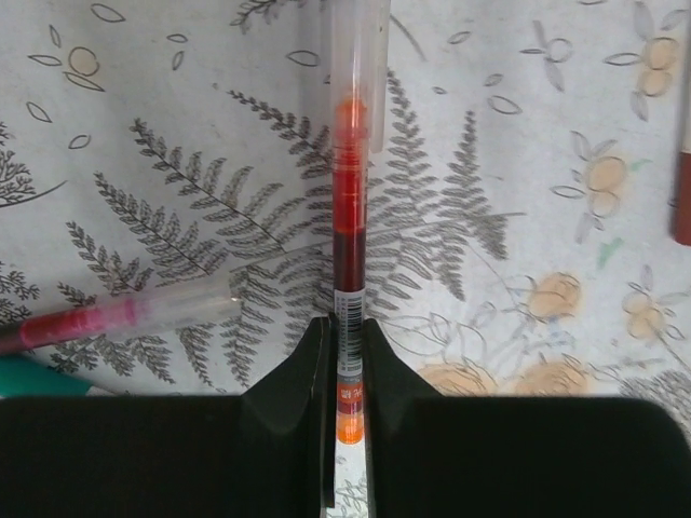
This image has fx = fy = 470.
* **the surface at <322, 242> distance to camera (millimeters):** 147
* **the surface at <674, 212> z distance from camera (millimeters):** 151
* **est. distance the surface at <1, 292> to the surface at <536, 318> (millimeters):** 176
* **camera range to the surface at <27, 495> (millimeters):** 30
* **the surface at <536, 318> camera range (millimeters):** 162
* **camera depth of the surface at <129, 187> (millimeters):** 137
